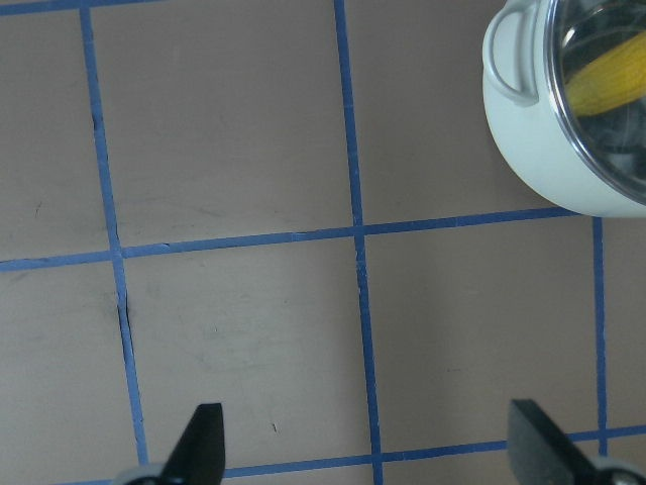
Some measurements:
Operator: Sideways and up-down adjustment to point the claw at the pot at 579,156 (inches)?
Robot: right: 6.6in, up: 4.0in
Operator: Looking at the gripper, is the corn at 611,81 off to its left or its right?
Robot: right
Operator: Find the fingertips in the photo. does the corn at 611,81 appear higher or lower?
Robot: higher
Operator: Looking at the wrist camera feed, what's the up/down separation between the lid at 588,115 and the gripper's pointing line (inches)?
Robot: up: 5.6in
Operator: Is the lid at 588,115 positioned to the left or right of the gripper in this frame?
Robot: right
